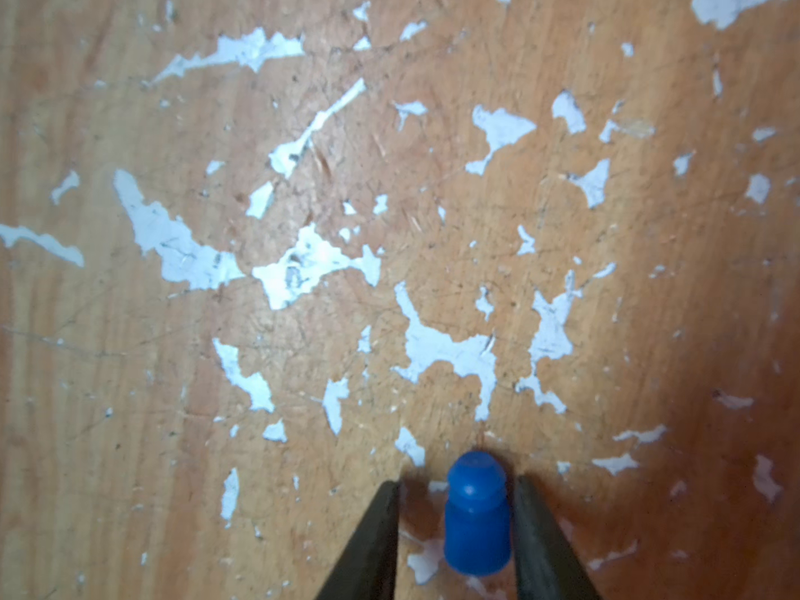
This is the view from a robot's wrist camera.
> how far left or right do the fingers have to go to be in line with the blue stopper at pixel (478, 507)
right by 0.004 meters
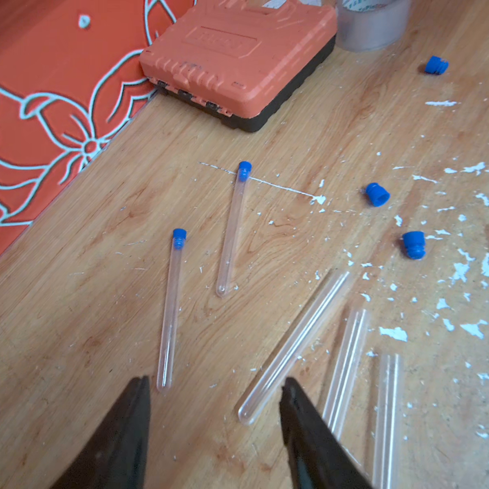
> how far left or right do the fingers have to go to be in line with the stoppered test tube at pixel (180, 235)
left by 0.042 meters
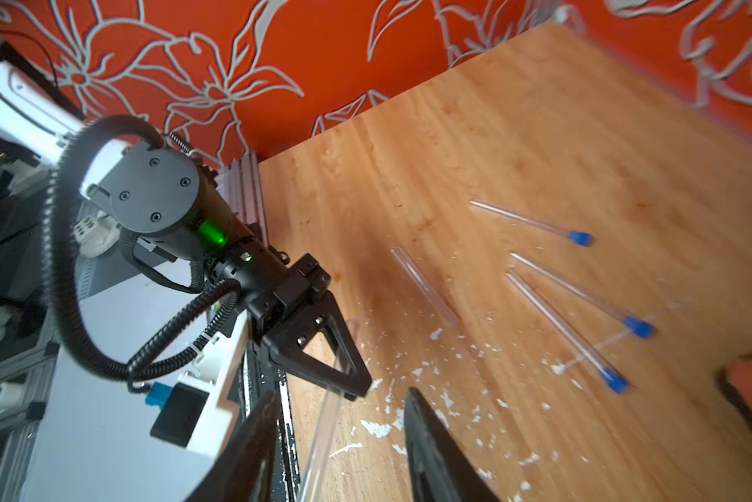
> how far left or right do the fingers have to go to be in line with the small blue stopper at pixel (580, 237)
right by 0.326 meters
